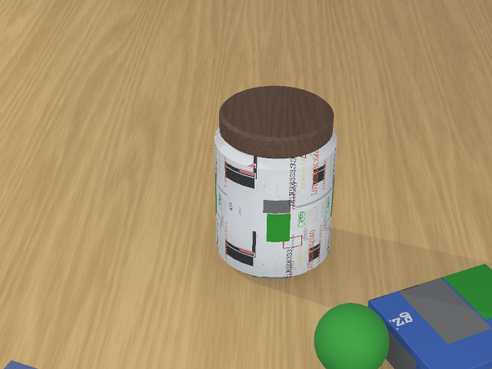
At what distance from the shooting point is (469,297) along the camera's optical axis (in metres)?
0.526

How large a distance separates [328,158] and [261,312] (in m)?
0.106

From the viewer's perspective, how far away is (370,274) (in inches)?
23.20

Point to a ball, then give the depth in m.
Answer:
(351,338), 0.483 m

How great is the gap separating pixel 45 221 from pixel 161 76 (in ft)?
0.809

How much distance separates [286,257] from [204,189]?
129 millimetres

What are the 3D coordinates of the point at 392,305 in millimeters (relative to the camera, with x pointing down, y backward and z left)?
(71, -519, -86)

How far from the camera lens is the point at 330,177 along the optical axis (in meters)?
0.558

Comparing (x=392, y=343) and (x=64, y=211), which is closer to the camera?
(x=392, y=343)

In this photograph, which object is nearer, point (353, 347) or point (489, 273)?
point (353, 347)

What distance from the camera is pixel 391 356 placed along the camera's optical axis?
0.514m

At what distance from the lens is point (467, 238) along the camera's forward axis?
0.623 metres

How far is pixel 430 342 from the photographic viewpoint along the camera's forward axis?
493mm

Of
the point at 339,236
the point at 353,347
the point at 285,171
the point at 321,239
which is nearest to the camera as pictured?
the point at 353,347

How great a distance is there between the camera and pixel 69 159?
71.0 cm

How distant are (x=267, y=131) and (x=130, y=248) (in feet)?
0.477

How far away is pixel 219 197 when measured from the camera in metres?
0.570

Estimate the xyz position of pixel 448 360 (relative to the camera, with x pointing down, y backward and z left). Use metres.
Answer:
(0.096, -0.481, -0.110)
